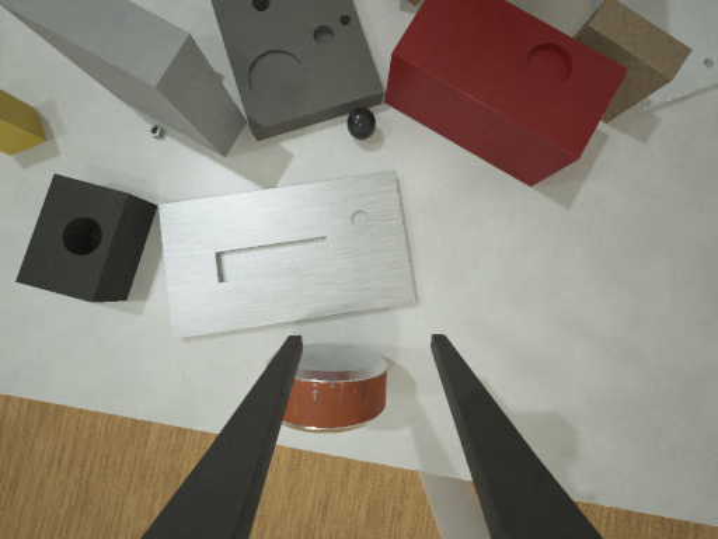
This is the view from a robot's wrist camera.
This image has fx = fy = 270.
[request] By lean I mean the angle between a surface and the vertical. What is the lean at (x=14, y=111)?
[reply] 0°
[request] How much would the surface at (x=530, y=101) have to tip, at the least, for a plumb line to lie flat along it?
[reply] 90°
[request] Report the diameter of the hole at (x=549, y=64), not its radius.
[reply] 3 centimeters
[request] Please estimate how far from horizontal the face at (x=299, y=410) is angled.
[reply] 16°
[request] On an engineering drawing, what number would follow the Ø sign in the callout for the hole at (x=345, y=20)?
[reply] 1 centimeter
